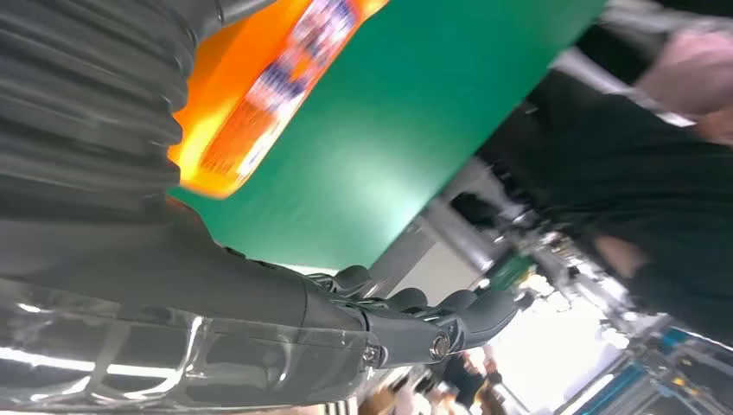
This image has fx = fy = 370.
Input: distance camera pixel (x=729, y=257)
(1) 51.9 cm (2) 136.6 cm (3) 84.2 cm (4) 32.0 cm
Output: (1) 51.9 cm
